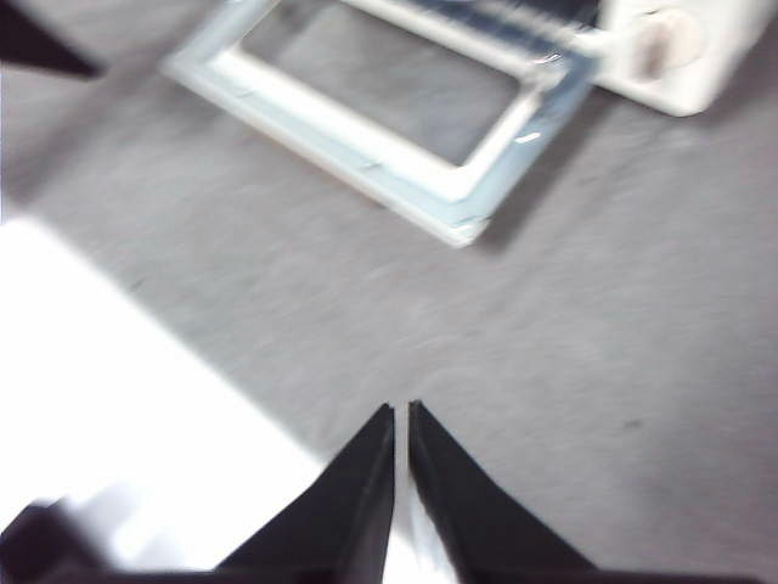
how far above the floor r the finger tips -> 21.2 cm
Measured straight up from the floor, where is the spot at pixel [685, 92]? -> 4.5 cm
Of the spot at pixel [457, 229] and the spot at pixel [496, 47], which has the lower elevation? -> the spot at pixel [496, 47]
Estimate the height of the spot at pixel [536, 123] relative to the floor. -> 3.6 cm
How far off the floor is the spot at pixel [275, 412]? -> 0.0 cm
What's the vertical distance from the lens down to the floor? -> 33.6 cm
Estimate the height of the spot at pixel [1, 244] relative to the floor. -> 0.0 cm
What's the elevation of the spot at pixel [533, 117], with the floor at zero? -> 3.5 cm
